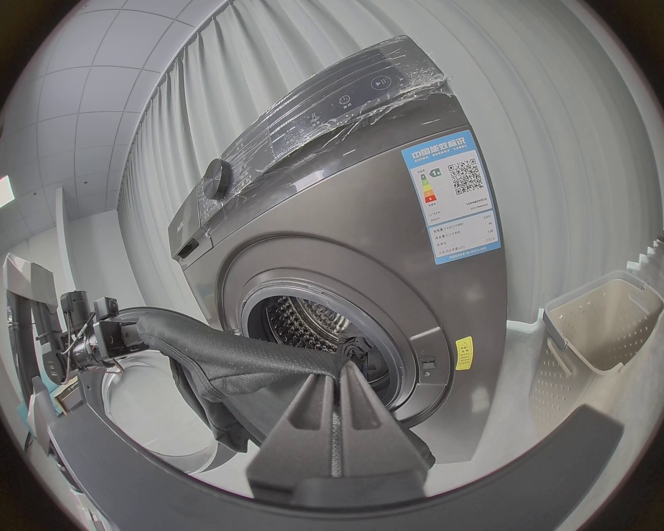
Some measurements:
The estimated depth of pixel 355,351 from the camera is 40.7 cm.
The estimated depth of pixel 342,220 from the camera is 18.1 cm.
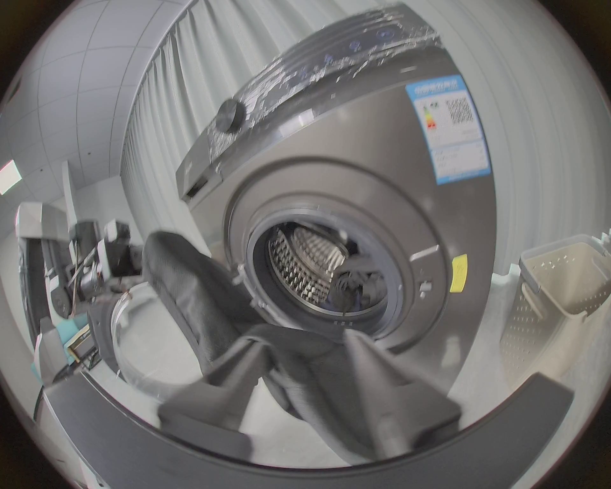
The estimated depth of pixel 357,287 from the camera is 41.1 cm.
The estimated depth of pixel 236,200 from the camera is 30.1 cm.
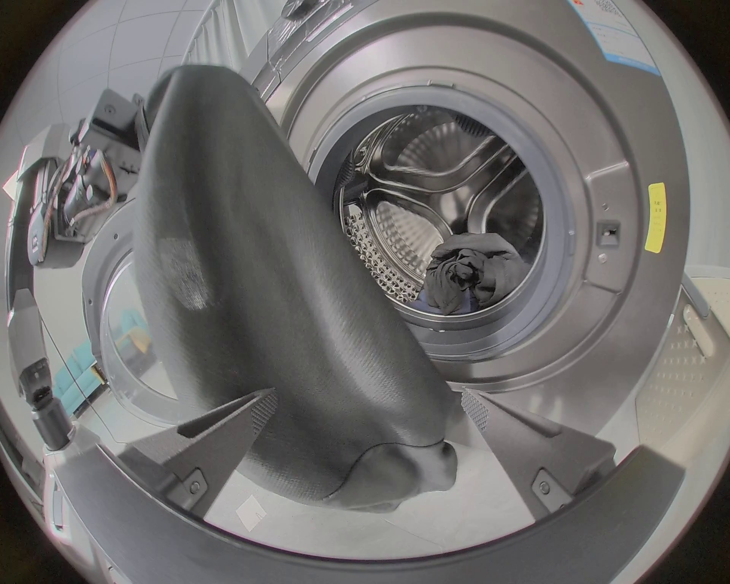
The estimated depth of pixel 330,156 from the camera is 20.7 cm.
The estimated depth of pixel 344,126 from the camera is 17.0 cm.
